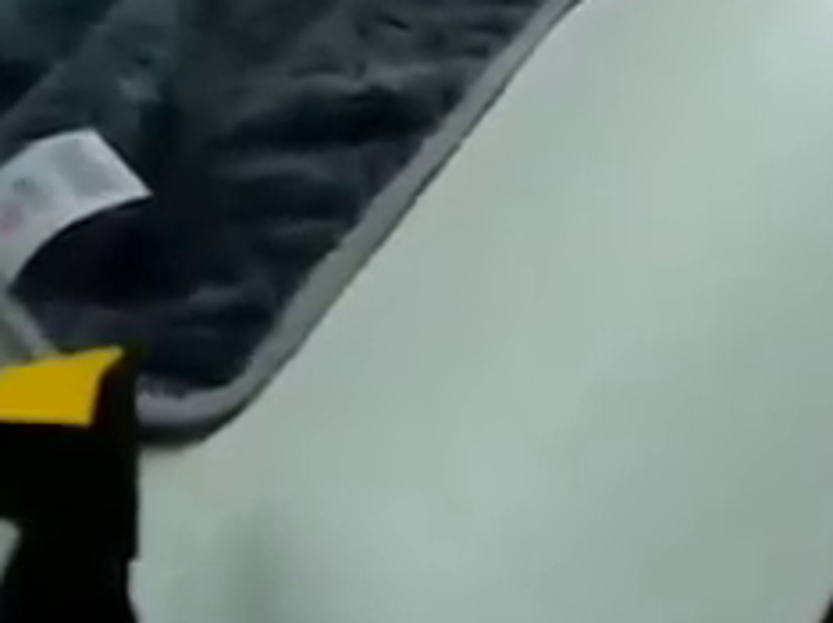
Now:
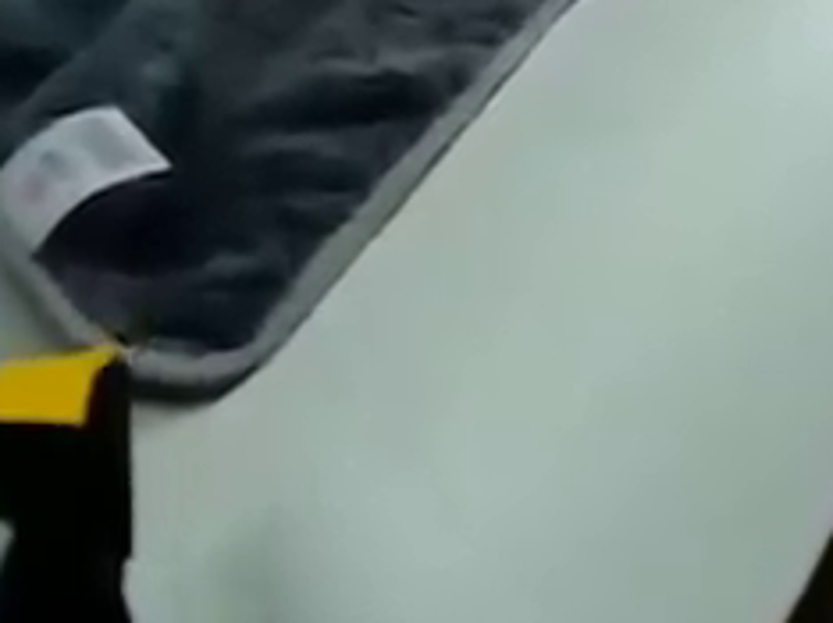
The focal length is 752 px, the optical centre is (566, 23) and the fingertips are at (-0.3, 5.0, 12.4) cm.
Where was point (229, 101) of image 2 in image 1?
[211, 121]
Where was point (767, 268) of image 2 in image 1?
[771, 292]
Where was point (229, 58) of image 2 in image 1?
[211, 74]
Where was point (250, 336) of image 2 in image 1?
[237, 372]
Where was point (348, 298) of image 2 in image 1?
[339, 325]
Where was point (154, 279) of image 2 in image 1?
[136, 312]
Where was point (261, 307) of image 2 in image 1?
[247, 343]
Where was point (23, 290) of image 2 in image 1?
[0, 323]
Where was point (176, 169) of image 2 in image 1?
[155, 196]
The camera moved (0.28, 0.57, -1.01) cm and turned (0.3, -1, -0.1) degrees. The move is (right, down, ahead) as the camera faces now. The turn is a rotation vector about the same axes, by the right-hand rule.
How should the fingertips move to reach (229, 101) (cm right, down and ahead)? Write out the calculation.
Same point in image 1: (211, 121)
Lens distortion: large, but it has little effect on this depth
Without the rotation = (211, 121) rotated by (-0.3, 1, 0.1) degrees = (227, 124)
Shift in y = 124 - 101 = 23 px
Pixels from centre = 124 - 23 = 101 px
Depth = (focal length · move down - pixels from centre · move ahead) / shift = (752 · 0.57 - 101 · (-1.01)) / 23 = (428.64 - (-102.01)) / 23 = 530.65 / 23 = 23.1 cm
Right of the camera ≈ -11.2 cm
Down from the camera ≈ 2.6 cm
Offset = (right, down, depth) - fingertips = (-11.2, 2.6, 23.1) - (-0.3, 5.0, 12.4) = (-10.9, -2.4, 10.7) cm
Would the fingertips close on that exact spot? no
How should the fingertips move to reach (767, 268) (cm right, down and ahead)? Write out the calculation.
Same point in image 1: (771, 292)
Lens distortion: too large to triangulate
Depth ≈ 20.1 cm
Right of the camera ≈ 5.7 cm
Down from the camera ≈ 7.0 cm
Offset = (right, down, depth) - fingertips = (5.7, 7.0, 20.1) - (-0.3, 5.0, 12.4) = (6.0, 2.0, 7.7) cm
Would the fingertips close on that exact spot? no
